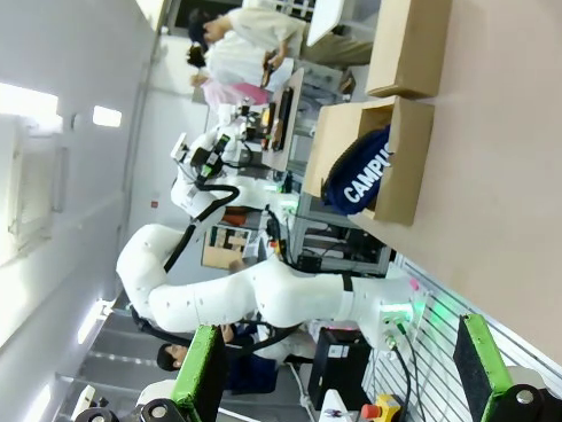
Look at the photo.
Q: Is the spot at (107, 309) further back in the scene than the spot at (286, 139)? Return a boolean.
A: true
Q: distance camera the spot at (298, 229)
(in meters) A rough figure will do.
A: Maybe 2.4 meters.
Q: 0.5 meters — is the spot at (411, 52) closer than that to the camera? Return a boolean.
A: false
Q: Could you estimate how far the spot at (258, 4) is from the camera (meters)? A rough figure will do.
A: It's roughly 4.9 meters from the lens.
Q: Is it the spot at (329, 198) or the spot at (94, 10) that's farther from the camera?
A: The spot at (94, 10) is more distant.
